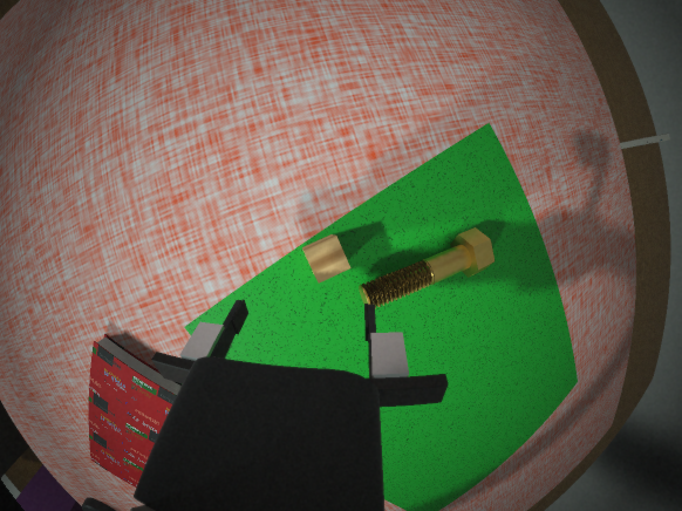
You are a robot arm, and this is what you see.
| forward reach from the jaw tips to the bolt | 0.052 m |
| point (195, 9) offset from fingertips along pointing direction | 0.116 m |
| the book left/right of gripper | left |
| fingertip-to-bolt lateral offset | 0.078 m to the right |
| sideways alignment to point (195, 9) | 0.117 m to the left |
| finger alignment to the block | 0.008 m to the right, 0.007 m up |
